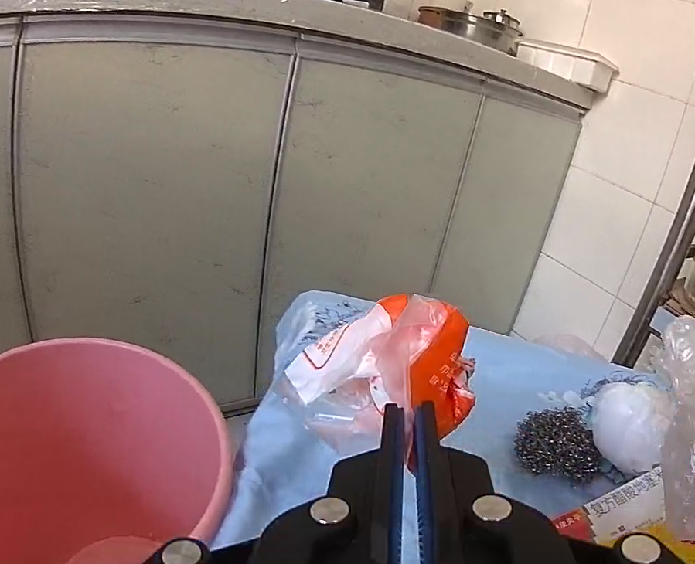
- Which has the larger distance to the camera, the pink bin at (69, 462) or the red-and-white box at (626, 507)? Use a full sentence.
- Between the red-and-white box at (626, 507) and the pink bin at (69, 462), the one that lies farther from the camera is the pink bin.
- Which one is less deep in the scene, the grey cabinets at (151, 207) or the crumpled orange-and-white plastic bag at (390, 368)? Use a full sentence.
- Comparing the grey cabinets at (151, 207) and the crumpled orange-and-white plastic bag at (390, 368), the smaller distance from the camera belongs to the crumpled orange-and-white plastic bag.
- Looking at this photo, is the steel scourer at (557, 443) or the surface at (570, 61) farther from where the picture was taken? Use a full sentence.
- Comparing how far the steel scourer at (557, 443) and the surface at (570, 61) are from the camera, the farther is the surface at (570, 61).
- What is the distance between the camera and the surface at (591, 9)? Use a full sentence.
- In camera coordinates, the surface at (591, 9) has a depth of 95.4 cm.
